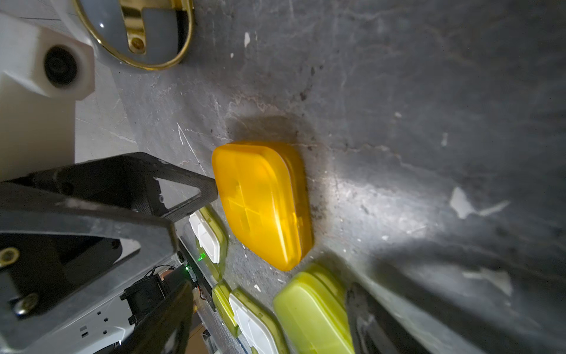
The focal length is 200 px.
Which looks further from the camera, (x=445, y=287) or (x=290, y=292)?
(x=290, y=292)

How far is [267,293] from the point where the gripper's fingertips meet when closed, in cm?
13.5

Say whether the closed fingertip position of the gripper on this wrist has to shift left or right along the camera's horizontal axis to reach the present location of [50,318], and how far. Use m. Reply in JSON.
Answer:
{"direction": "left", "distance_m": 0.106}

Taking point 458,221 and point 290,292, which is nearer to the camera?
point 458,221

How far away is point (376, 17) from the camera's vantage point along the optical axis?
0.214ft

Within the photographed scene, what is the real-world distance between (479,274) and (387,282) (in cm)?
3.6

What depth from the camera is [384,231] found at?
0.290ft

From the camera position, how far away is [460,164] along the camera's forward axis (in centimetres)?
6.2

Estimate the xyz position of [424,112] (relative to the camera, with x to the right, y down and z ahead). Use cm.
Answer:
(4.9, -2.0, 6.4)

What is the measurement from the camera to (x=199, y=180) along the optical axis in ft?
0.54

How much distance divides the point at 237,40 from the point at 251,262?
0.19 m

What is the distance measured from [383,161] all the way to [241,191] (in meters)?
0.08

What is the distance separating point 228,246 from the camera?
254 mm

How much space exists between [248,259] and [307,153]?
0.511 ft

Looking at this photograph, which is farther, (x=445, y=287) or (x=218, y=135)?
(x=218, y=135)

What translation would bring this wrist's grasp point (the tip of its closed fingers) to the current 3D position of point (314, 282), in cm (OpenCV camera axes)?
(2.3, 0.6, 2.0)

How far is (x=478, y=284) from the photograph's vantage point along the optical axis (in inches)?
2.72

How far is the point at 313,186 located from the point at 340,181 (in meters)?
0.02

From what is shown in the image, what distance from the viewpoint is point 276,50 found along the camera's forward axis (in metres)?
0.10

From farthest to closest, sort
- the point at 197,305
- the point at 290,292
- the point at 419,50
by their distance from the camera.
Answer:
the point at 290,292
the point at 197,305
the point at 419,50

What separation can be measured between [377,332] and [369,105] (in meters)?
0.08

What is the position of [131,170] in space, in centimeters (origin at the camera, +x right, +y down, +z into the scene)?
(-11.3, -0.5, 15.9)

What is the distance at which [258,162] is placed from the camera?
4.05 inches

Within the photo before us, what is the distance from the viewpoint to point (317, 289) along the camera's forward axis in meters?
0.11

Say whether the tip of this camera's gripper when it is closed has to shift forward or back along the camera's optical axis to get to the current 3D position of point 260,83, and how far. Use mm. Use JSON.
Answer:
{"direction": "forward", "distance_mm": 20}

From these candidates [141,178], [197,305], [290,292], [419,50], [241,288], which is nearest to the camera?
[419,50]

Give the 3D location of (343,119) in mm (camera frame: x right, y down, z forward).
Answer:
(30, -23, 85)
